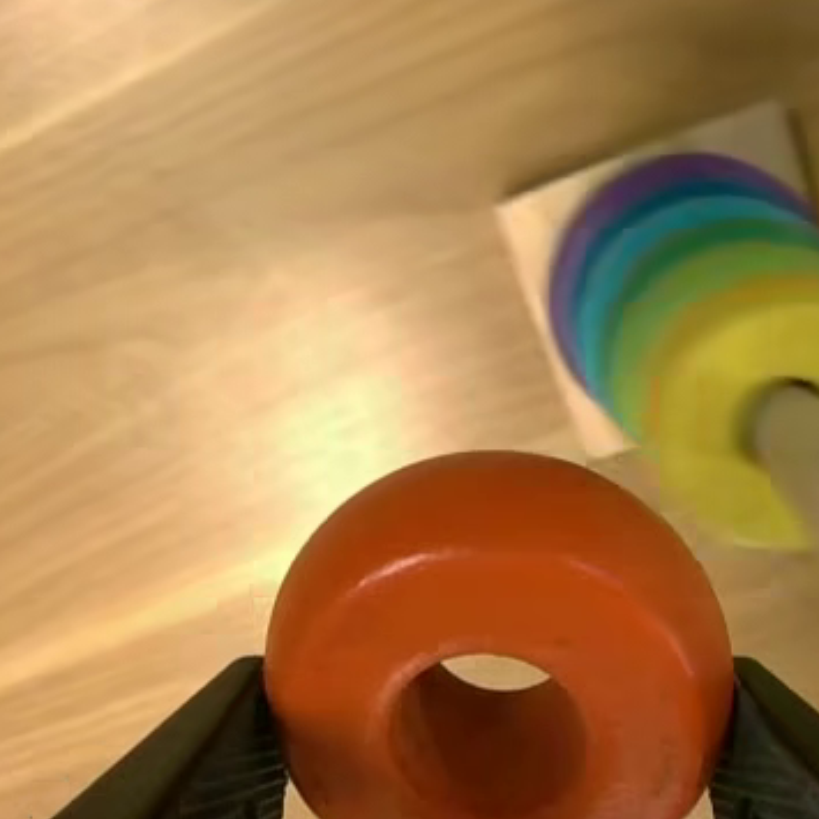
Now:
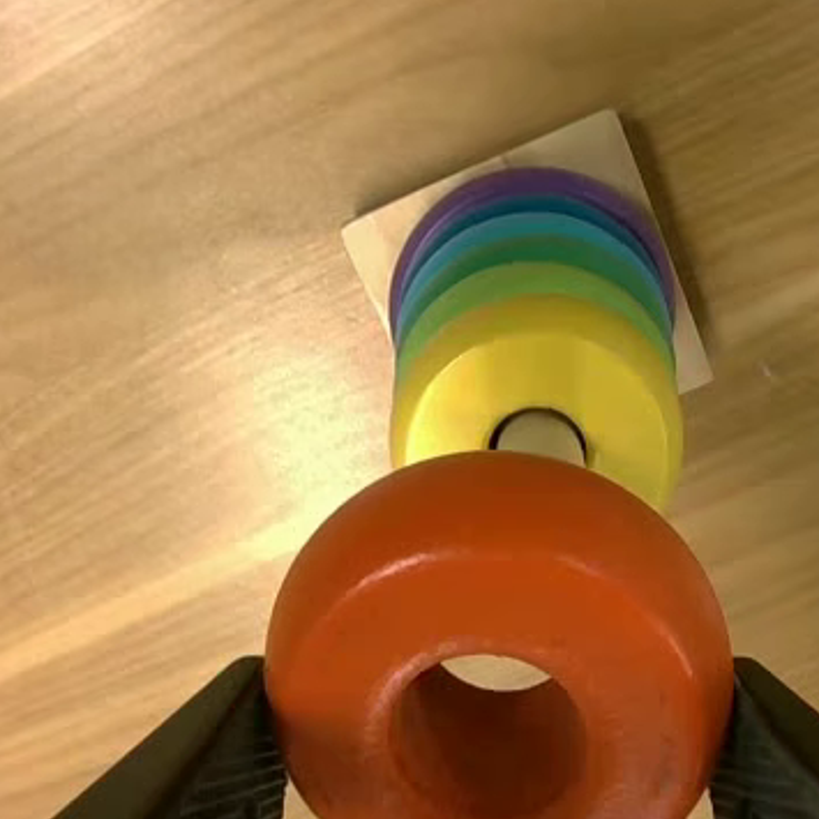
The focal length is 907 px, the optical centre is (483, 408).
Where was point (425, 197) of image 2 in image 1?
[583, 180]
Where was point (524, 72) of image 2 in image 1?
[683, 60]
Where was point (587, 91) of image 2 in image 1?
[743, 79]
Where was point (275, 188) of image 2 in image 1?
[427, 165]
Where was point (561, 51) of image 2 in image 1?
[721, 41]
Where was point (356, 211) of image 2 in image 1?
[508, 189]
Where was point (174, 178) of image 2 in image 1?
[326, 152]
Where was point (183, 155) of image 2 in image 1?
[337, 129]
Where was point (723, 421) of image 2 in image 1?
out of view
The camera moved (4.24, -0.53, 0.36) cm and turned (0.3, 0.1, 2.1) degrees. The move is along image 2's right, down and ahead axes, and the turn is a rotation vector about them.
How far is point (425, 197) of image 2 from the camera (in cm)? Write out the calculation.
In image 1: (583, 180)
Lens distortion: small
Without the rotation = (583, 180) rotated by (-0.3, -0.1, -2.1) degrees = (573, 182)
Shift in x = 573 - 425 = 148 px
Pixels from centre = 573 - 483 = 90 px
Depth = (focal length * move right - pixels from centre * move ahead) / shift = (907 * 4.24 - 90 * 0.36) / 148 = (3845.68 - 32.4) / 148 = 3813.28 / 148 = 25.8 cm
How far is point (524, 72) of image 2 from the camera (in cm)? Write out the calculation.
In image 1: (683, 60)
Lens distortion: small
Without the rotation = (683, 60) rotated by (-0.3, -0.1, -2.1) degrees = (668, 59)
Shift in x = 668 - 524 = 144 px
Pixels from centre = 668 - 483 = 185 px
Depth = (focal length * move right - pixels from centre * move ahead) / shift = (907 * 4.24 - 185 * 0.36) / 144 = (3845.68 - 66.6) / 144 = 3779.08 / 144 = 26.2 cm
